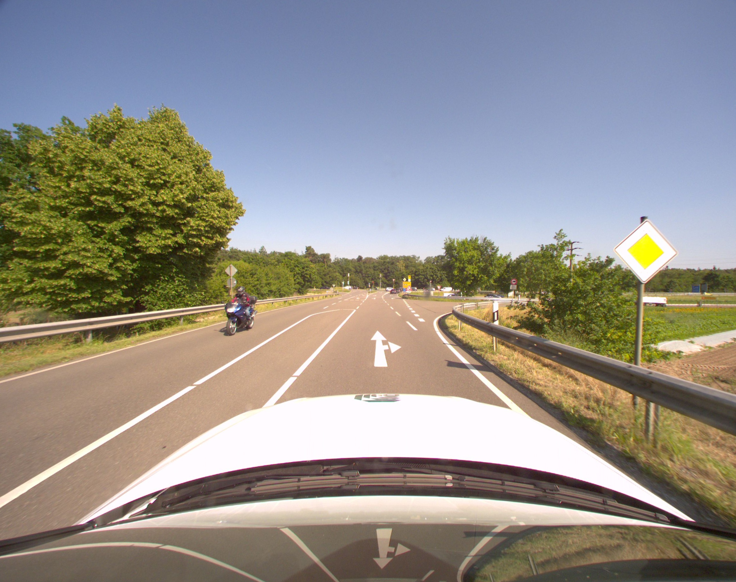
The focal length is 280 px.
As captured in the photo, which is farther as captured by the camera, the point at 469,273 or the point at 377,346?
the point at 469,273

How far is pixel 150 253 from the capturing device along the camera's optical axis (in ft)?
39.2

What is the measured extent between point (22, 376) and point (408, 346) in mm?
7848

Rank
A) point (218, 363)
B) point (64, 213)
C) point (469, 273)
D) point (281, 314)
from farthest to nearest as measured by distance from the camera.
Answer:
point (469, 273) → point (281, 314) → point (64, 213) → point (218, 363)

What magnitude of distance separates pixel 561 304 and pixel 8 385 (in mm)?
15281

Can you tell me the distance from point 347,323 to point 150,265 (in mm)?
9552

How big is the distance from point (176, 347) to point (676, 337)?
123 feet

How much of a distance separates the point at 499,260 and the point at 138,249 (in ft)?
131

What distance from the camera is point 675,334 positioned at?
86.6 ft

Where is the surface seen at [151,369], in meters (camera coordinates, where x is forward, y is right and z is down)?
(5.38, -4.34, 1.55)

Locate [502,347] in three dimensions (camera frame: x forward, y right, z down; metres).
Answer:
(8.47, 3.98, 1.76)

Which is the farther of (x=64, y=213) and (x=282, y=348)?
(x=64, y=213)

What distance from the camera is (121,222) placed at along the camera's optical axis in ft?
36.7

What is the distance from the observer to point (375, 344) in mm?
7855

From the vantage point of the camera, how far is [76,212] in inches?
450

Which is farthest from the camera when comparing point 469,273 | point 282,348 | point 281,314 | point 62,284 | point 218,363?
point 469,273

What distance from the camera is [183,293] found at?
14.2 m

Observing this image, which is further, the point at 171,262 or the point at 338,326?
the point at 171,262

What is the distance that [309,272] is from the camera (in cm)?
6626

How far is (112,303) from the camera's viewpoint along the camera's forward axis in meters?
11.9

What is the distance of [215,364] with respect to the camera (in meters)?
5.81

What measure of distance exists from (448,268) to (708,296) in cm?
8010

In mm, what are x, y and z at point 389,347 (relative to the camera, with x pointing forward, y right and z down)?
(7454, 433, 1554)
